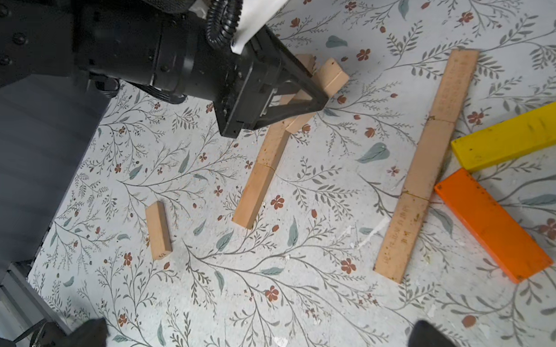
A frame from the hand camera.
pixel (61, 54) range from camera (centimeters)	15.9
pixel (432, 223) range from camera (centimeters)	29.5
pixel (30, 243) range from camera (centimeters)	60.2
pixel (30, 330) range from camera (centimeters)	42.9
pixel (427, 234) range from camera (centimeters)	29.4
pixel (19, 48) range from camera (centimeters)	14.7
